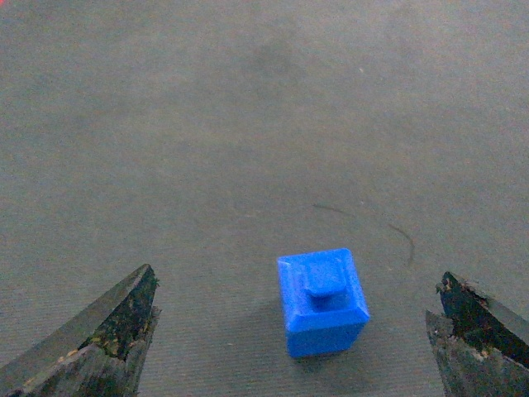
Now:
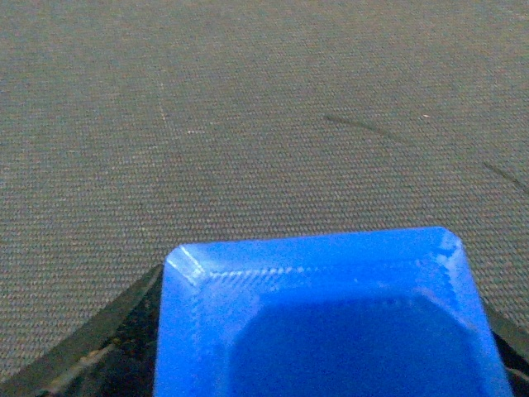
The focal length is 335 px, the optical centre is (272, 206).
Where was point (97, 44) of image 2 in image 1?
[189, 169]
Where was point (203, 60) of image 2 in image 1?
[247, 177]
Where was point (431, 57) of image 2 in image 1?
[365, 171]
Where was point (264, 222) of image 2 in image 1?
hidden
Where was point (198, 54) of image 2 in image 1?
[244, 173]
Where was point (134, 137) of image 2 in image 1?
[219, 220]
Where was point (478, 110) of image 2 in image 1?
[387, 198]
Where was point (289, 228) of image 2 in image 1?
hidden
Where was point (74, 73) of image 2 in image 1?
[180, 186]
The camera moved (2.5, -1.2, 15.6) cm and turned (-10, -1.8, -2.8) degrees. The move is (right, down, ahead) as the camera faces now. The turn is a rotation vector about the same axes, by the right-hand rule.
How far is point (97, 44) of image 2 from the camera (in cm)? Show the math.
Same point in image 1: (189, 169)
Lens distortion: small
Without the rotation = (189, 169) rotated by (10, 1.8, 2.8) degrees = (201, 105)
Parallax in x = 201 - 97 = 104 px
Pixels from centre = 201 - 272 = -71 px
Depth = (focal length · move right - pixels from centre · move ahead) / parallax = (335 · 2.5 - (-71) · 15.6) / 104 = (837.5 - (-1107.6)) / 104 = 1945.1 / 104 = 18.7 cm
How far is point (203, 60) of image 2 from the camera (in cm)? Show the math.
Same point in image 1: (247, 177)
Lens distortion: small
Without the rotation = (247, 177) rotated by (10, 1.8, 2.8) degrees = (260, 116)
Parallax in x = 260 - 203 = 57 px
Pixels from centre = 260 - 272 = -12 px
Depth = (focal length · move right - pixels from centre · move ahead) / parallax = (335 · 2.5 - (-12) · 15.6) / 57 = (837.5 - (-187.2)) / 57 = 1024.7 / 57 = 18.0 cm
